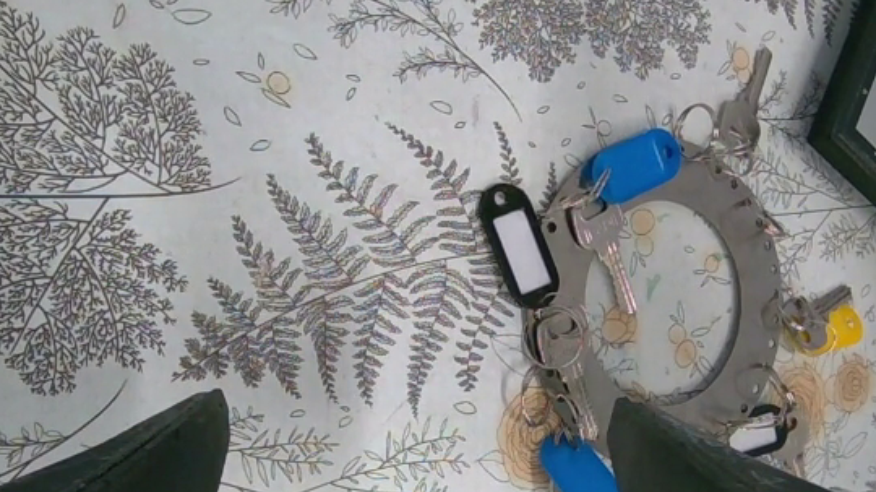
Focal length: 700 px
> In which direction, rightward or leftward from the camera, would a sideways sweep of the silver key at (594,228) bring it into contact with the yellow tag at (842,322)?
rightward
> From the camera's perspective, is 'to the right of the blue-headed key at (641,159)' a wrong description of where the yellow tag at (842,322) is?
no
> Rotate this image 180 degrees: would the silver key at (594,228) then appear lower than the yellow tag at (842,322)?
yes
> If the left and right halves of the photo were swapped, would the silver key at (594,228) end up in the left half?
yes
